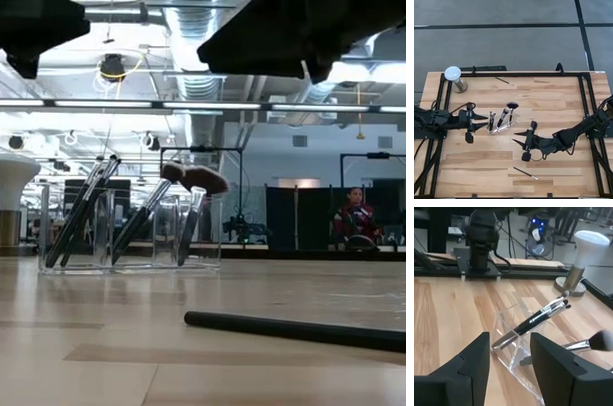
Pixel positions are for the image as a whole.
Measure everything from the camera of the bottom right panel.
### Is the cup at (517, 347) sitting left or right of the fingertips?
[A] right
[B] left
[A] right

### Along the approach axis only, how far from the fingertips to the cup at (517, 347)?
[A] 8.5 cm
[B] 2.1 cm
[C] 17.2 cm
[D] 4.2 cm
[C] 17.2 cm

